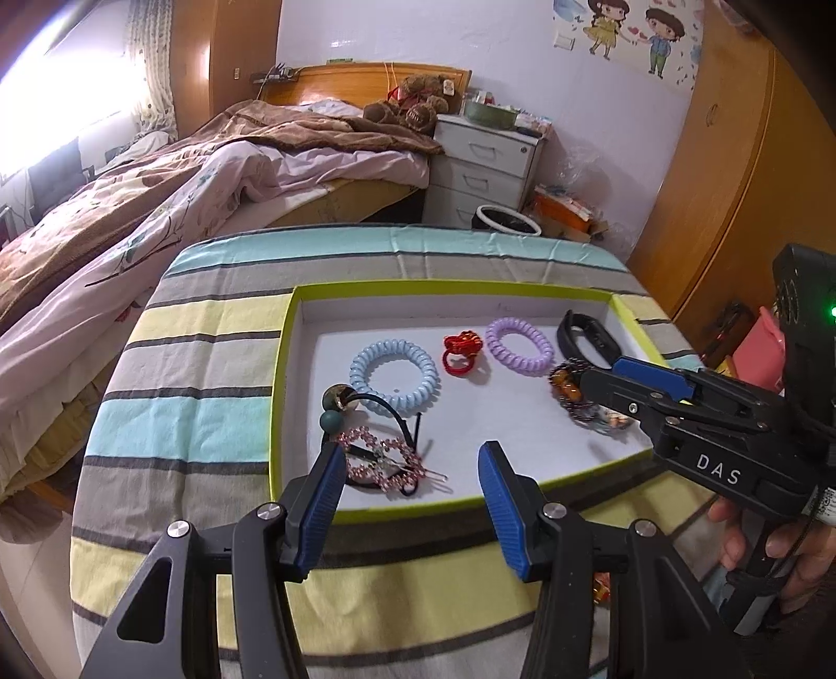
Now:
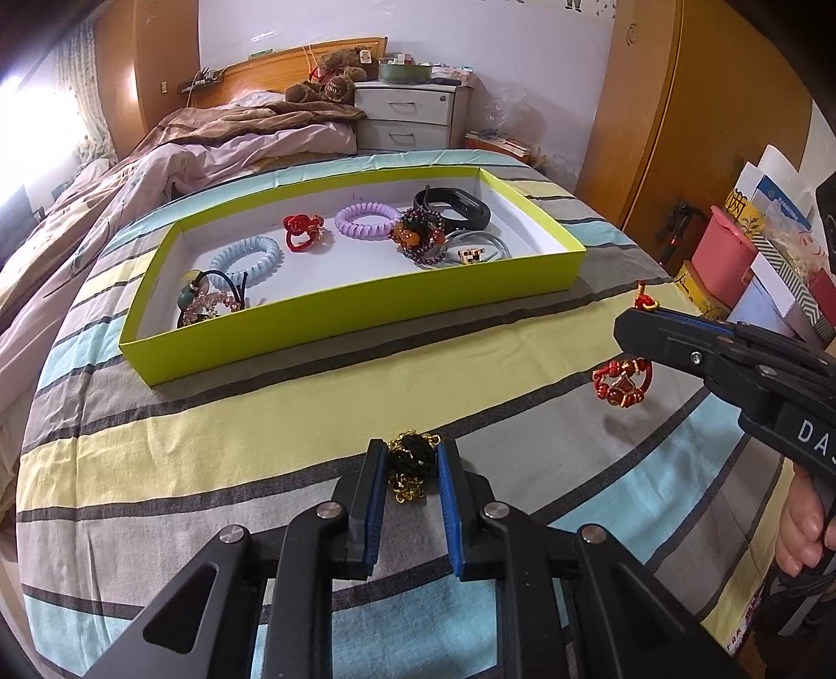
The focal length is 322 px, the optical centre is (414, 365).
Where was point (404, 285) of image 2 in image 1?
[589, 472]
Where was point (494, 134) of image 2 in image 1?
[562, 192]
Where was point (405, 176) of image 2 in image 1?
[549, 294]
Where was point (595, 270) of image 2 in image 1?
hidden
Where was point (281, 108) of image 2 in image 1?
[358, 124]
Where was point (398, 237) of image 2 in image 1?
[560, 386]
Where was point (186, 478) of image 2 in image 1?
[369, 638]
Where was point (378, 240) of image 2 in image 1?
[531, 375]
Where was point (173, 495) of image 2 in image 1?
[352, 652]
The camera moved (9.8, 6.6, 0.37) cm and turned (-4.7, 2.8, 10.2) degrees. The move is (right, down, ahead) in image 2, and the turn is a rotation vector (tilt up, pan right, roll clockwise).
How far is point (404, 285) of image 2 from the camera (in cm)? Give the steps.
Match in image 1: (589, 472)
Lens distortion: too large to triangulate
Estimated depth ≈ 15.0 cm
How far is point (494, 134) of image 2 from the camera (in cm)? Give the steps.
Match in image 1: (562, 192)
Lens distortion: too large to triangulate
Estimated depth ≈ 121.6 cm
